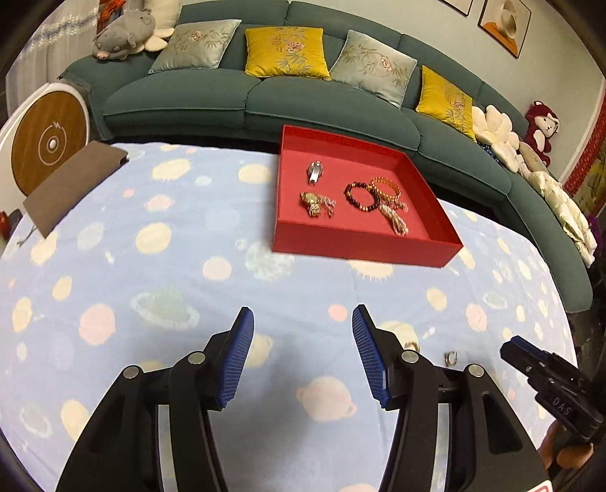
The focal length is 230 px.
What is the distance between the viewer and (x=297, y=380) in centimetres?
17.5

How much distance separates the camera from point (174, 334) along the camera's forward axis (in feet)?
0.567

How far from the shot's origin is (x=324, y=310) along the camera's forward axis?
0.221m

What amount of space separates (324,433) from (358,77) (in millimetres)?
1320

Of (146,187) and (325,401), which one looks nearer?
(325,401)

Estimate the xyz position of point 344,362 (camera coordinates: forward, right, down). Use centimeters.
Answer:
(19.2, 3.6, 9.6)

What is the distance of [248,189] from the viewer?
0.997 ft

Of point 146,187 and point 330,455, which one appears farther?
point 146,187

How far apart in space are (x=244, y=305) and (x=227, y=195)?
15.7cm

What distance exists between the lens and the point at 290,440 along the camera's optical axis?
5.55 inches

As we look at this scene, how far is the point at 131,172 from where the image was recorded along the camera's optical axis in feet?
0.932

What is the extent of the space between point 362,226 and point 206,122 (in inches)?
30.77

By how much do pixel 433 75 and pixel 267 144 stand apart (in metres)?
1.091

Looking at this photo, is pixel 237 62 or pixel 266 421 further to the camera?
pixel 237 62

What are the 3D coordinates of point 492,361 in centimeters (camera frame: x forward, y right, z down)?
(21.3, 25.3, 14.3)

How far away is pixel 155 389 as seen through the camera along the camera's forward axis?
62mm

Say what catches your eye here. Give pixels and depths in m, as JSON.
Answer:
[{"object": "table", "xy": [152, 265], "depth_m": 0.206}, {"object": "red tray", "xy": [364, 245], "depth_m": 0.244}]

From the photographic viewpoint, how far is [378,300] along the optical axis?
0.241 m
